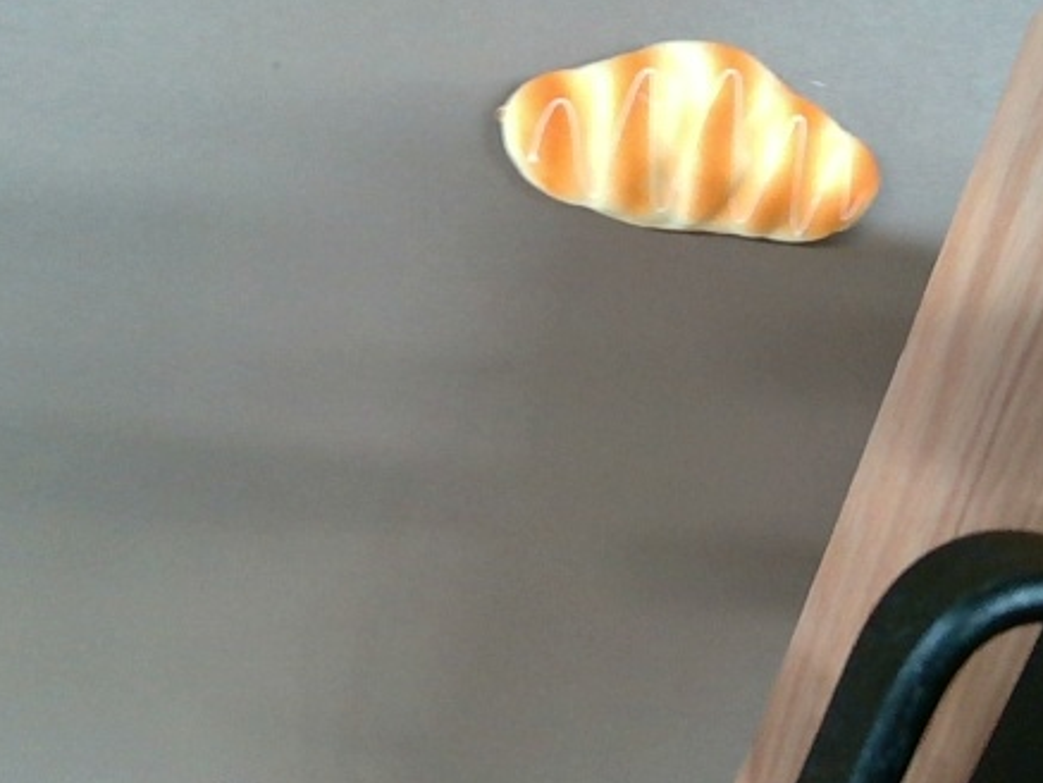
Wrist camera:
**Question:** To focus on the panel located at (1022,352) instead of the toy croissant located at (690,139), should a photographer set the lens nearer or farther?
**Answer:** Nearer

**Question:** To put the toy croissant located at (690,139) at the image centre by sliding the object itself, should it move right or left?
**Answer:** Left

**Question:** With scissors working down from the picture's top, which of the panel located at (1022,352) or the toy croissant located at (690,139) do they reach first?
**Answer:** The toy croissant

